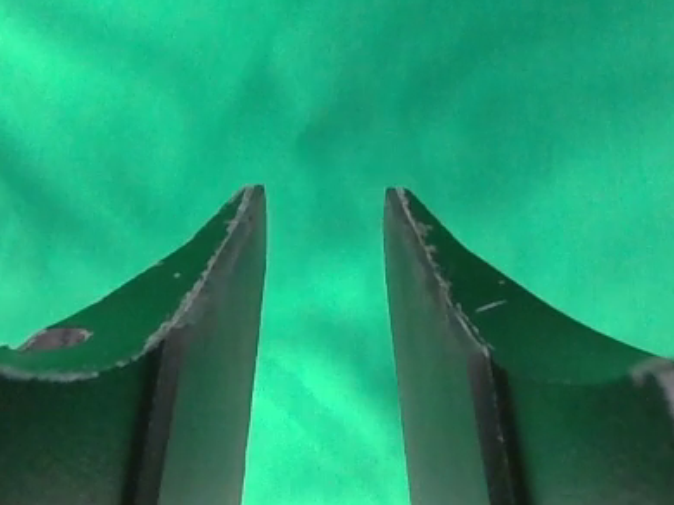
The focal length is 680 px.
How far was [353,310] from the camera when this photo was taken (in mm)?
212

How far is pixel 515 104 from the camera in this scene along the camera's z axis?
0.178 metres

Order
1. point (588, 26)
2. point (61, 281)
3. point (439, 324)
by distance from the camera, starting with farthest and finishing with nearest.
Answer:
point (61, 281) → point (588, 26) → point (439, 324)

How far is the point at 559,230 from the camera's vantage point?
0.646 ft

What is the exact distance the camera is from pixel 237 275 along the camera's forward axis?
11.1cm

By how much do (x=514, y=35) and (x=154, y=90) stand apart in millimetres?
95

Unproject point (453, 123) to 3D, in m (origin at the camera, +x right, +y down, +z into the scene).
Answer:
(0.032, -0.036, 0.183)

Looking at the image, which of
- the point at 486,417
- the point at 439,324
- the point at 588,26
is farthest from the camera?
the point at 588,26

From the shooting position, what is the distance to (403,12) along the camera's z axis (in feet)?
0.550

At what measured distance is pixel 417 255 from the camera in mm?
110

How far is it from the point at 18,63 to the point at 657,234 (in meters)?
0.183

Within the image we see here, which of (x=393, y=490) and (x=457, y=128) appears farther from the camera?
(x=393, y=490)

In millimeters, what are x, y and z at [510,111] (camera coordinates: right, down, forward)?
(46, -38, 179)

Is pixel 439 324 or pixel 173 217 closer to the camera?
pixel 439 324

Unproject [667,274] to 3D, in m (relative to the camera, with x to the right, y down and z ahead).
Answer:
(0.095, 0.005, 0.199)

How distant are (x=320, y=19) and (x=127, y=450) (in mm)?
133

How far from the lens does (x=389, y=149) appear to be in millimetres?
187

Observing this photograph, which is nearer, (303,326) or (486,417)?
(486,417)

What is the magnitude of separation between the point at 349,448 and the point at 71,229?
0.373 ft

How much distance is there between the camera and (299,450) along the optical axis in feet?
0.769

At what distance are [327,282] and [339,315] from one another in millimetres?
12

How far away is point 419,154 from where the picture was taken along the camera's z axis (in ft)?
0.616

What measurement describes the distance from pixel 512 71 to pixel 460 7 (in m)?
0.022
